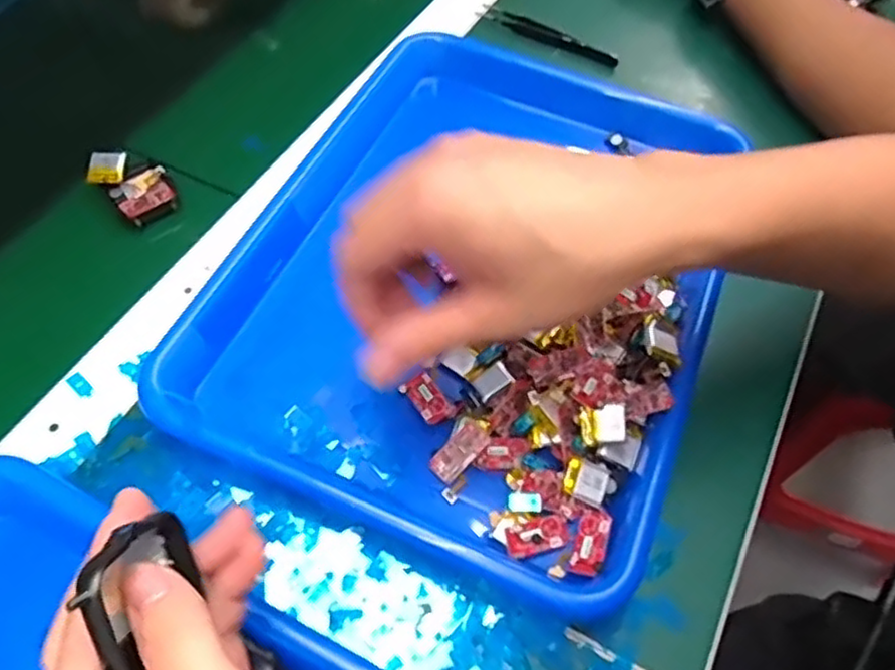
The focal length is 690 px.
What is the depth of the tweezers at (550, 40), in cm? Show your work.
Edge pixels: (484, 9), (617, 65)
Physical span across the view ≈ 11.1 cm
Span in pixels = √((617 - 484)² + (65 - 9)²) = 144 px
Distance from the camera = focal length × physical span / span in pixels = 690 × 11.1 / 144 = 53.2 cm
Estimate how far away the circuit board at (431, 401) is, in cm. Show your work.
Edge pixels: (410, 378), (445, 420)
Physical span across the view ≈ 2.8 cm
Span in pixels = √((445 - 410)² + (420 - 378)²) = 55 px
Distance from the camera = focal length × physical span / span in pixels = 690 × 2.8 / 55 = 35.1 cm
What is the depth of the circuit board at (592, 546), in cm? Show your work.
Edge pixels: (599, 509), (582, 576)
Physical span across the view ≈ 3.1 cm
Span in pixels = √((599 - 582)² + (576 - 509)²) = 69 px
Distance from the camera = focal length × physical span / span in pixels = 690 × 3.1 / 69 = 31.0 cm
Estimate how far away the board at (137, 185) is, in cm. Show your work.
Edge pixels: (95, 152), (162, 216)
Physical span across the view ≈ 5.7 cm
Span in pixels = √((162 - 95)² + (216 - 152)²) = 93 px
Distance from the camera = focal length × physical span / span in pixels = 690 × 5.7 / 93 = 42.3 cm
